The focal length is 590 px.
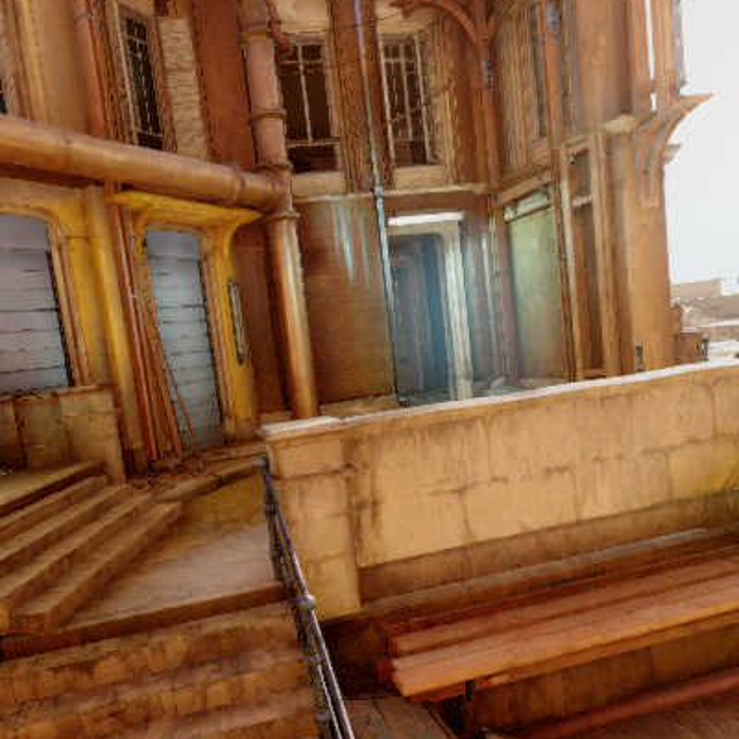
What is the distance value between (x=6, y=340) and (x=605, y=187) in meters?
9.48

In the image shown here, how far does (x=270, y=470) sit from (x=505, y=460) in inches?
76.1

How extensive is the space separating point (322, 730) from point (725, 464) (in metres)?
4.37

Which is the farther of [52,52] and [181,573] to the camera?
[52,52]

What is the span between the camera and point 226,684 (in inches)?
146

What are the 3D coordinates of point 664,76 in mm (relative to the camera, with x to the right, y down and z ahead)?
(4224, -4236, 9687)

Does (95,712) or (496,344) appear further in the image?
(496,344)

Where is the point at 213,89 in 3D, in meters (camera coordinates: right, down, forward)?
(-2.98, -5.18, 11.20)

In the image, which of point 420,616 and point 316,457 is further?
point 420,616

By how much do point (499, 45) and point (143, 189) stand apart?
8.05 m

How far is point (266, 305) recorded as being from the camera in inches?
456

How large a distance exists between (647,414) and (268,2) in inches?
371

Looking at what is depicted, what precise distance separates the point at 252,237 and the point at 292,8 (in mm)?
4591

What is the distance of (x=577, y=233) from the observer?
36.3ft

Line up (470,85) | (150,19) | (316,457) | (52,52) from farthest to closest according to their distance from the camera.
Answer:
(470,85) > (150,19) > (52,52) > (316,457)

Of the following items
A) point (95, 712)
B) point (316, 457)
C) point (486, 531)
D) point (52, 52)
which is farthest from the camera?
point (52, 52)

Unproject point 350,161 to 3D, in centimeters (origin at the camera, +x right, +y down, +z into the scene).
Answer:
(-48, -417, 1244)

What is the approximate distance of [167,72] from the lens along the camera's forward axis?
10646 millimetres

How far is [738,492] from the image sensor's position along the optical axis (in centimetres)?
579

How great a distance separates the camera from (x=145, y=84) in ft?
34.7

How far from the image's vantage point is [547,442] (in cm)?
514

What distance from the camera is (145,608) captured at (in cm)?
409

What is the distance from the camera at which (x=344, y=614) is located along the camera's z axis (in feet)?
14.6
